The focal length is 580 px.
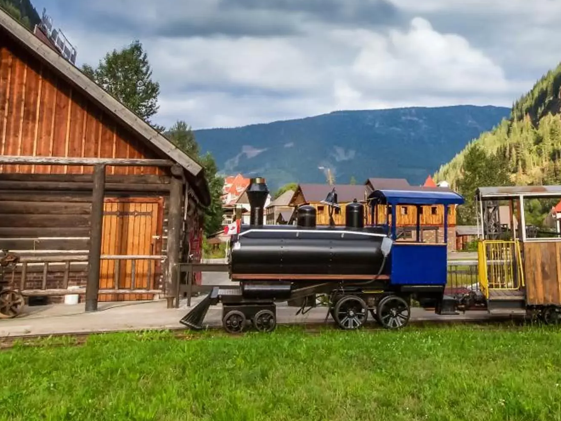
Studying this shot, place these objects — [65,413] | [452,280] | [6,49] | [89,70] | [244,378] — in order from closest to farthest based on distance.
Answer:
[65,413] < [244,378] < [6,49] < [452,280] < [89,70]

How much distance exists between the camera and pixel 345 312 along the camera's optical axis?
1329 cm

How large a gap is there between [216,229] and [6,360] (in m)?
63.4

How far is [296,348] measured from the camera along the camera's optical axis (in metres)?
10.7

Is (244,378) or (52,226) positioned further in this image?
(52,226)

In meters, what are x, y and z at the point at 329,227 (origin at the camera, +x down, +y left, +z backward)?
(0.36, -1.19, -13.35)

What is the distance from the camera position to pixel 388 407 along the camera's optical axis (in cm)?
716

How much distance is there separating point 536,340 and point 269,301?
5.57 meters

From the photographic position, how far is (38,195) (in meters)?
18.2

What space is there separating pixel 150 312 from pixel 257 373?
7338 millimetres

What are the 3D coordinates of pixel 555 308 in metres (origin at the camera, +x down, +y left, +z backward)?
(2.30, -6.52, -13.34)

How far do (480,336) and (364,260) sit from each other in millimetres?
2932

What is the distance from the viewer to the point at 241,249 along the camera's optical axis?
1287 centimetres

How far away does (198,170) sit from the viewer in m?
17.7

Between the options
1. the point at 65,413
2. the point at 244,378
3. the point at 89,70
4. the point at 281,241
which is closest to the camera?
the point at 65,413

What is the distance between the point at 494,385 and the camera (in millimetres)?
7720

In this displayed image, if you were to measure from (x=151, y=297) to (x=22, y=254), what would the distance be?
3796 millimetres

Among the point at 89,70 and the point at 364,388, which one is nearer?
the point at 364,388

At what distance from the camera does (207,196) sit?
1058 inches

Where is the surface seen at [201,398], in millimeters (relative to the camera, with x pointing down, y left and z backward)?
(2281, 909, -7724)

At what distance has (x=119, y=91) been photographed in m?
56.1

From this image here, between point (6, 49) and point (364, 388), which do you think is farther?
point (6, 49)

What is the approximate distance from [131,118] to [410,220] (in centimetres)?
844
